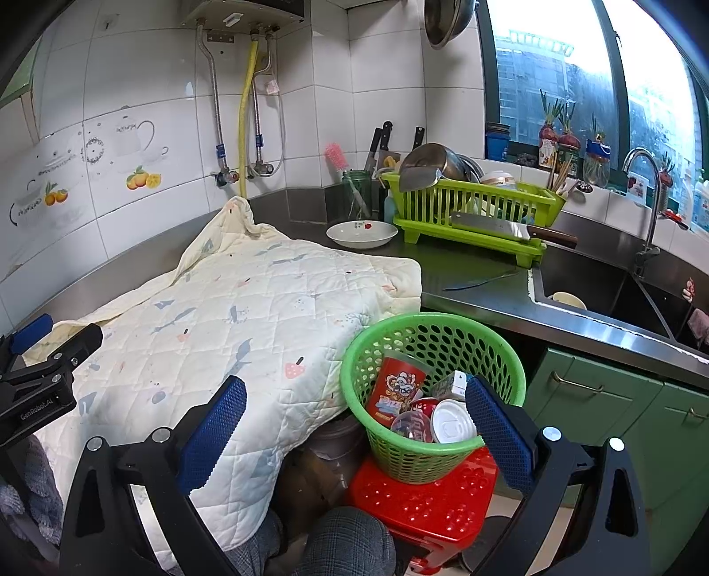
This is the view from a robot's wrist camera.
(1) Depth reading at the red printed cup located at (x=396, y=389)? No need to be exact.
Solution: around 40 centimeters
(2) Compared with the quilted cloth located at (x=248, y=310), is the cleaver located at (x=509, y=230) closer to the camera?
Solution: no
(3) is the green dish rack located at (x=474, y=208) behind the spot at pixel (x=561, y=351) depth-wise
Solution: yes
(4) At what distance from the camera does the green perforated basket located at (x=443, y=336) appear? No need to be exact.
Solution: around 47 centimeters
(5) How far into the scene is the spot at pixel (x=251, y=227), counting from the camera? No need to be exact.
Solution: around 71 centimeters
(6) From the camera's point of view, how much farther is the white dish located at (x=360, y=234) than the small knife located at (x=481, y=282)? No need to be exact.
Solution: around 23 centimeters
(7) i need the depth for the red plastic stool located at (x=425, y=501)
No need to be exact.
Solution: around 39 centimeters
